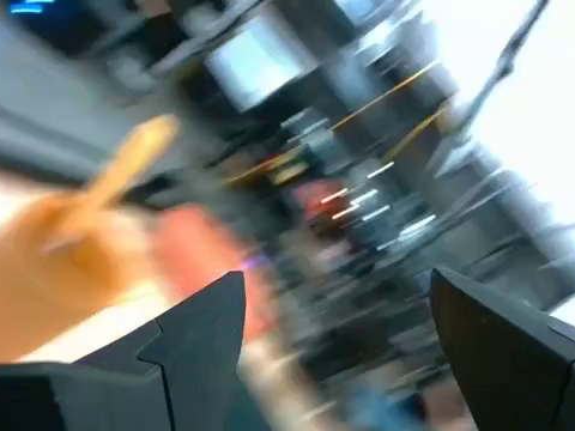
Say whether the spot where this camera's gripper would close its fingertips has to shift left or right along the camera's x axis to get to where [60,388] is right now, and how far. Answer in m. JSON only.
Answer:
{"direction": "left", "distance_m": 0.036}

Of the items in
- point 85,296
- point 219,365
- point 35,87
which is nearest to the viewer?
point 219,365

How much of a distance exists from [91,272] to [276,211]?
4.948 m

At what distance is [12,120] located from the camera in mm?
2258

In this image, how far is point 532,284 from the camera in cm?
380.7

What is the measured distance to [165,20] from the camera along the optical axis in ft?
14.966

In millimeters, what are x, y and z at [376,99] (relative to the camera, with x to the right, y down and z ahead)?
(1169, -1509, 5032)

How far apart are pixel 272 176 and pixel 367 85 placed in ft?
5.653

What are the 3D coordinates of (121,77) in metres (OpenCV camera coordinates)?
(-1.917, -1.603, 4.556)

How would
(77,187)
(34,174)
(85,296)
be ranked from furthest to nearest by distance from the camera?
(77,187), (34,174), (85,296)

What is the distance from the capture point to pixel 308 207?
4976 mm

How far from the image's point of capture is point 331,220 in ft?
16.056

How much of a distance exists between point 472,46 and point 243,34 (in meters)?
2.939

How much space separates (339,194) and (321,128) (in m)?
0.935

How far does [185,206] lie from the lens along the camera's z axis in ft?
2.322

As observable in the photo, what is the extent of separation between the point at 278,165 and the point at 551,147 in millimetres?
3100

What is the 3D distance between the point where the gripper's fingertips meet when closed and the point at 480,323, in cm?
4.0

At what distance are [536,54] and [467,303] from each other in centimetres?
413.6

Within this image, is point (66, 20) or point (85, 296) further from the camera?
point (66, 20)

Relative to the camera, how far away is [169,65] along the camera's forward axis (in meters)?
5.243

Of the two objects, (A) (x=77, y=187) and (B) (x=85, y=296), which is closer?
(B) (x=85, y=296)

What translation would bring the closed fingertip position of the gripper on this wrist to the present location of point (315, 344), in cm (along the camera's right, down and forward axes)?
(4.3, 24.0, 67.1)

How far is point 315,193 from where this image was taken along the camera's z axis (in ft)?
16.562

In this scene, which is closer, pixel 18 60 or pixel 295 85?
pixel 18 60

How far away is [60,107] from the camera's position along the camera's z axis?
2.927 metres

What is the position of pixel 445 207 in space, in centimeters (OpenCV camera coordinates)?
(198.0, -9.8, 479.1)

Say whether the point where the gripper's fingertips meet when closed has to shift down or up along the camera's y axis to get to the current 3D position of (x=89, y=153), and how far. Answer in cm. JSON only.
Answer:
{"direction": "up", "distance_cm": 46.6}
